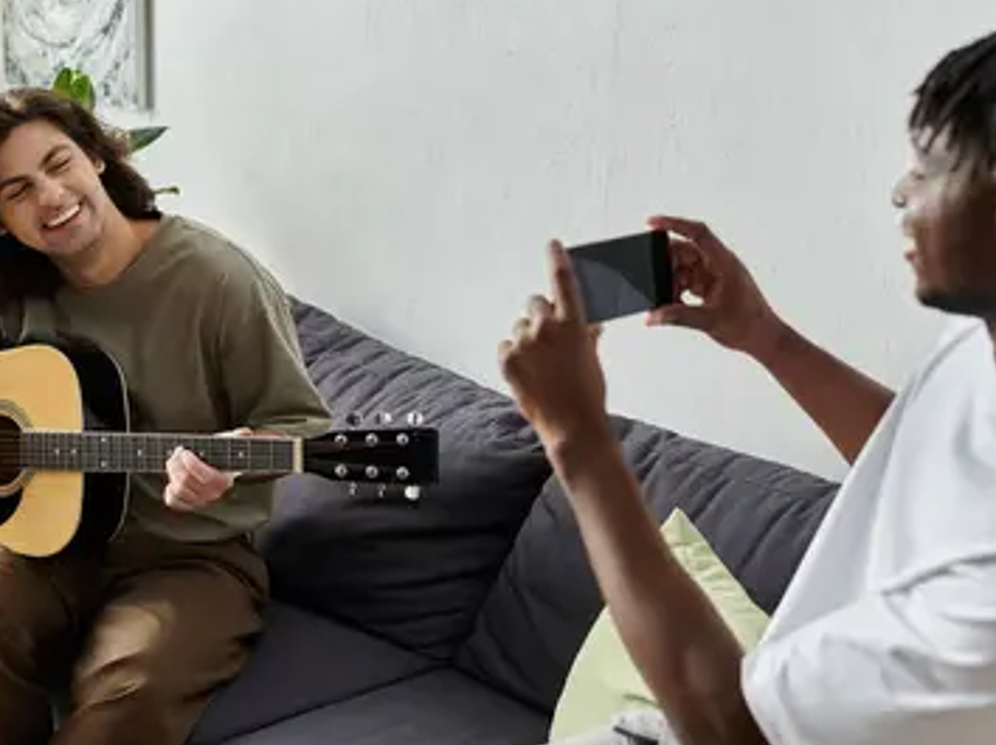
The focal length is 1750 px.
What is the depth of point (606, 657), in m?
1.937
